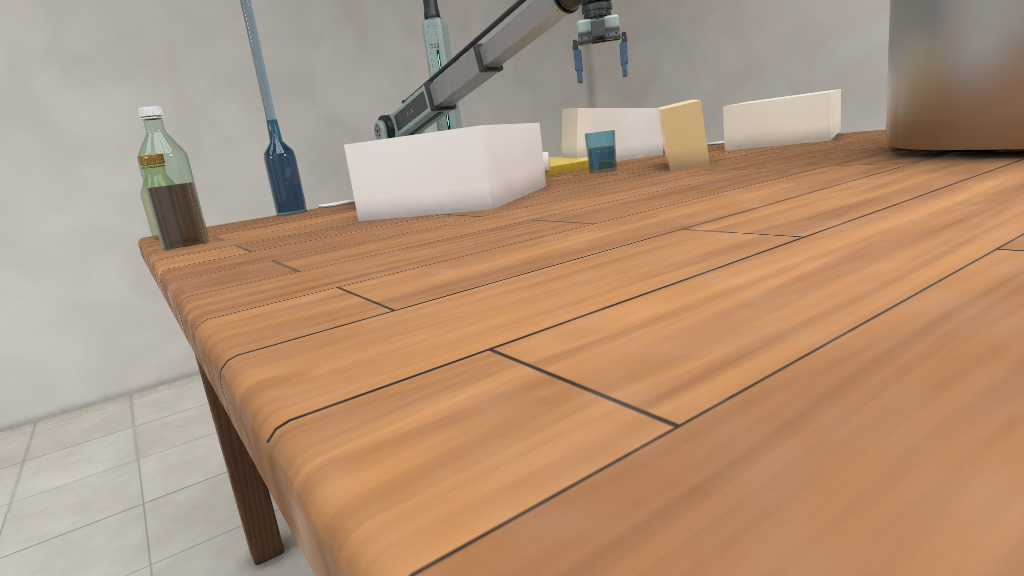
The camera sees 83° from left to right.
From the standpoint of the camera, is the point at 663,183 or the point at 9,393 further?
the point at 9,393

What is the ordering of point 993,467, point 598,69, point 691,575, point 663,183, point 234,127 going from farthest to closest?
1. point 598,69
2. point 234,127
3. point 663,183
4. point 993,467
5. point 691,575

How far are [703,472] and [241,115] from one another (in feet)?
9.993

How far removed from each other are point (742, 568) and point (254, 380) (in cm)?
24.6

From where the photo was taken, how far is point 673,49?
3341 mm

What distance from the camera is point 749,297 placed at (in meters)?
0.323

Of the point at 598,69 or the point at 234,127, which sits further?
the point at 598,69

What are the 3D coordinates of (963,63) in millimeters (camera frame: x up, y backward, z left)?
(298, -766, -600)

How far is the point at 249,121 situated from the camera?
9.118ft

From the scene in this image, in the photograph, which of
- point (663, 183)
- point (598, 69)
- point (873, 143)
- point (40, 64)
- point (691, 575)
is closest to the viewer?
point (691, 575)

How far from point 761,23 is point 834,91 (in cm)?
161.5

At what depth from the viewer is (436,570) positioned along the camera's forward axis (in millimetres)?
144

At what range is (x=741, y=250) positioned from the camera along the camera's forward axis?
43.5cm

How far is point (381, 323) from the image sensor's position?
0.366 m

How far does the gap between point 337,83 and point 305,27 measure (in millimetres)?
292

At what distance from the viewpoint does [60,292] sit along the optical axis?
8.051 ft

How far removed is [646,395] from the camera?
223 mm

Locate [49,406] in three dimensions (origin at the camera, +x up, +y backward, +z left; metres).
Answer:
(-0.510, -2.485, 1.992)

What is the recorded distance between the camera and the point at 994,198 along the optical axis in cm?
50.5

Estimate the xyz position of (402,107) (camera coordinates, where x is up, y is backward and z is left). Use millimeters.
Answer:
(651, -2080, 395)

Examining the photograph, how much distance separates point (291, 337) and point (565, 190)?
779 mm

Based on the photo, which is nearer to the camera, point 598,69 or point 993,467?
point 993,467

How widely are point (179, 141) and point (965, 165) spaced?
2.867 m
